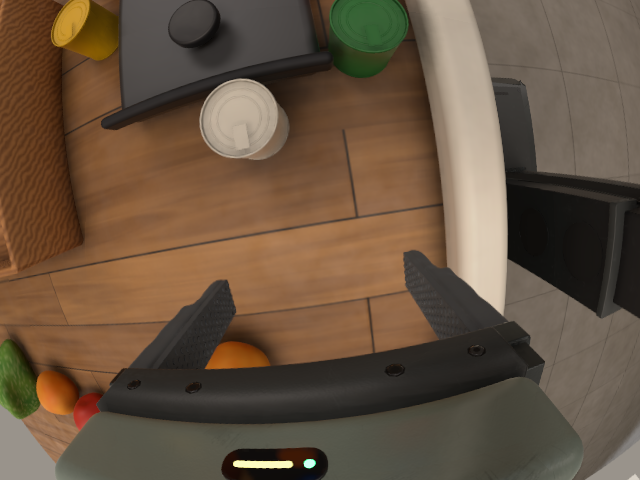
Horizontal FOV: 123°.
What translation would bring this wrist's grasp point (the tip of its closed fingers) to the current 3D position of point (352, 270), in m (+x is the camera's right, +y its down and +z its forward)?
(0.044, 0.012, 0.202)

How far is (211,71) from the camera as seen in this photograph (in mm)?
284

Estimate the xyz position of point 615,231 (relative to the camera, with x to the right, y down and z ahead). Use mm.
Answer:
(463, -13, 305)

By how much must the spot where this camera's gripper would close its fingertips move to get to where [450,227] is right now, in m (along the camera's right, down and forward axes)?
(0.158, -0.042, 0.151)

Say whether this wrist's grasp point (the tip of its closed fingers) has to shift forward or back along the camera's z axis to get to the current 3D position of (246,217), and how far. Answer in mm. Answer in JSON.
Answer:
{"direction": "forward", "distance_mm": 186}

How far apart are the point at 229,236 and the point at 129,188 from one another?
0.17m

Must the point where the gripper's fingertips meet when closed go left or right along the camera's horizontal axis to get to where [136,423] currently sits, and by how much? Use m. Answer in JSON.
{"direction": "left", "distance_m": 0.040}

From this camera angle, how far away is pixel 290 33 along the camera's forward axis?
273 mm

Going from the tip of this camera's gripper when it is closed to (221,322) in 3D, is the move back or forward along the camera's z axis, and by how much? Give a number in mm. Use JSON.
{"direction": "back", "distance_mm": 24}

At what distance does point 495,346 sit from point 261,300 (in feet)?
1.19

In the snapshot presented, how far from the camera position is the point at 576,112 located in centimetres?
107.3

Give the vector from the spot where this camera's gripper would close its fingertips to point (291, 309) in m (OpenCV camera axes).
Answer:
(-0.037, 0.068, 0.217)

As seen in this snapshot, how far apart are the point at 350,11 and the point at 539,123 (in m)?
1.40

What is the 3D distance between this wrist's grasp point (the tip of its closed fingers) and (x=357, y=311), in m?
0.23

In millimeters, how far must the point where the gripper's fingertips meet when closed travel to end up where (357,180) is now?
206

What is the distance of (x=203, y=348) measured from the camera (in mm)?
133

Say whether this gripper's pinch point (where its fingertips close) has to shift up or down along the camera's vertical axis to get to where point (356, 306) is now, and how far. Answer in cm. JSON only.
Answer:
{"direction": "down", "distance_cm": 6.3}

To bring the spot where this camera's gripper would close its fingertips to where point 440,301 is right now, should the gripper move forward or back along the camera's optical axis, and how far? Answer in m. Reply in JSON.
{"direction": "back", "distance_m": 0.069}

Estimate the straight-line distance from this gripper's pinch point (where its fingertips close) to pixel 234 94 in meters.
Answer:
0.20

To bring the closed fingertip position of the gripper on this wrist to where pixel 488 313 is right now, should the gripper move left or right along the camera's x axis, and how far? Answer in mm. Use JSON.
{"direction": "right", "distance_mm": 62}
